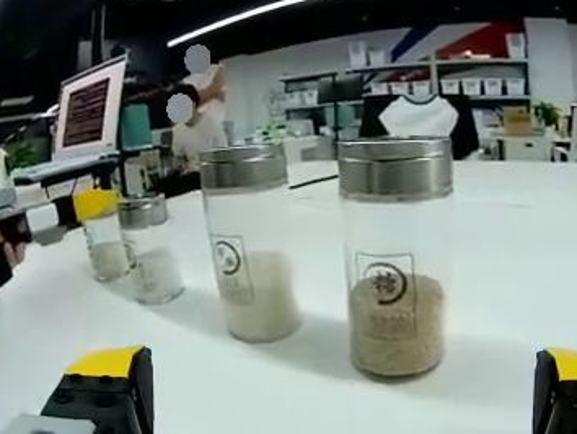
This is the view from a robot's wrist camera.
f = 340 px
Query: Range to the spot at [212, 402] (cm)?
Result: approximately 15.8 cm
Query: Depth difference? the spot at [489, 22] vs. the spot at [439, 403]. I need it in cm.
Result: approximately 352.6 cm
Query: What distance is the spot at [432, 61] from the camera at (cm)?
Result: approximately 422.6 cm
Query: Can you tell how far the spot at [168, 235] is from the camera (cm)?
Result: approximately 27.4 cm
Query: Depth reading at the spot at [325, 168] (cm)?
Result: approximately 102.0 cm
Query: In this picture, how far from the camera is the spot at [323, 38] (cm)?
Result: approximately 479.7 cm
